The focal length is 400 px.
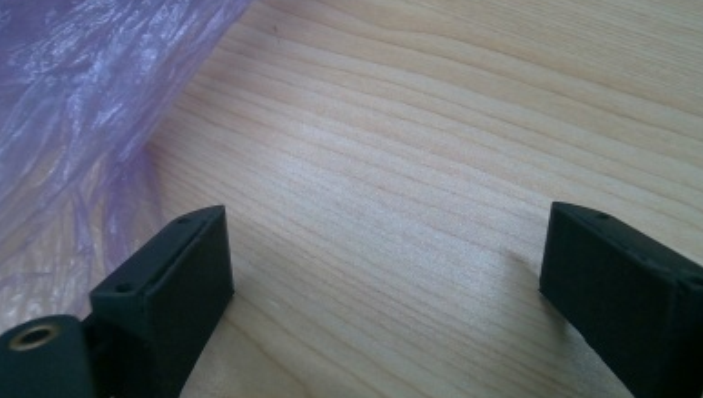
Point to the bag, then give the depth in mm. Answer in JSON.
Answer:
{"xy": [48, 86], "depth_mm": 139}

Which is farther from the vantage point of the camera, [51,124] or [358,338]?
[51,124]

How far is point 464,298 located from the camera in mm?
108

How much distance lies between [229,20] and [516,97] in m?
0.112

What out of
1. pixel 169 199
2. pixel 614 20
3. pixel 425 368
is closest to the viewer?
pixel 425 368

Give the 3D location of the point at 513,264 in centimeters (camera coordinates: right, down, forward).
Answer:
(4.5, 1.8, 11.1)

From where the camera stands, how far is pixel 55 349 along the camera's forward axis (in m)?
0.053

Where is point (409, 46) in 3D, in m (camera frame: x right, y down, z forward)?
(0.022, -0.056, 0.145)

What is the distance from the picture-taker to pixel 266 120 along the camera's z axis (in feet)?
0.439

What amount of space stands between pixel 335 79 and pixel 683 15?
5.44 inches

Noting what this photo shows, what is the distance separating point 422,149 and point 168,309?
0.292ft

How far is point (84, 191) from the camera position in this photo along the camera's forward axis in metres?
0.124

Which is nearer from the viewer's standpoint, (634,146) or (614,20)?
(634,146)

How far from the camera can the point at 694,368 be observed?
6.1 centimetres

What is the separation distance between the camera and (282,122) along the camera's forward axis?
13.4 cm

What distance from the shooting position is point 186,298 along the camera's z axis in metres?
0.071

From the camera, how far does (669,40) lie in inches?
5.72

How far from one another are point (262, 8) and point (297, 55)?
1.15 inches
